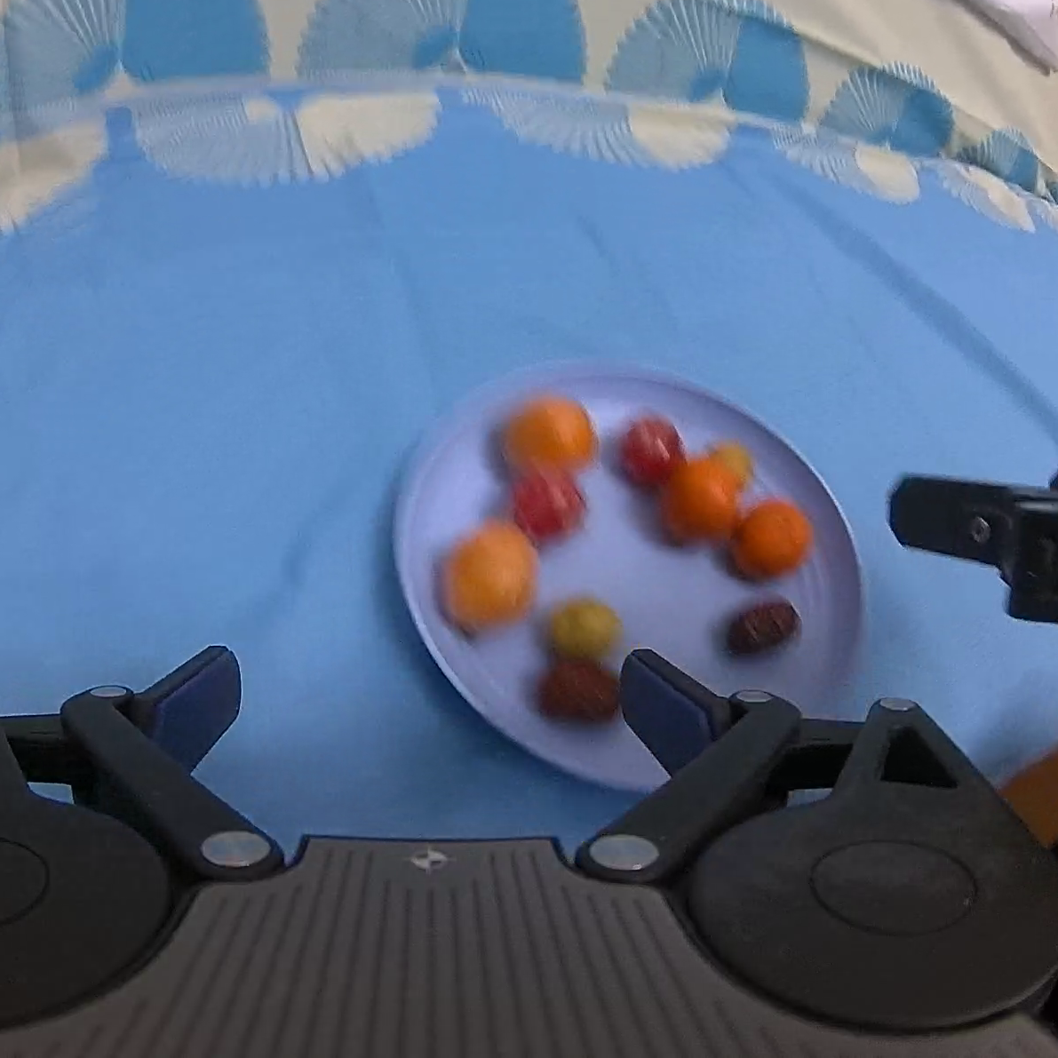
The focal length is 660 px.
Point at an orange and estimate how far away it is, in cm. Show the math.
Pixel: (489, 570)
Edge pixels: (441, 585), (537, 563)
Size in the image = sqrt((537 - 441)**2 + (585 - 563)**2) = 98 px
Actual size ~ 3.6 cm
Depth = focal length * actual size / size in the image = 660 * 3.6 / 98 = 24.2 cm
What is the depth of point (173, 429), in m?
0.307
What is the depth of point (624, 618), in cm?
25.1
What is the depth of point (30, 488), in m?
0.279
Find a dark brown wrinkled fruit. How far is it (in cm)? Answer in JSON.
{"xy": [771, 623], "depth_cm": 23.4}
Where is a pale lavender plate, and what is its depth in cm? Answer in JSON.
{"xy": [677, 599], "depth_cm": 25.8}
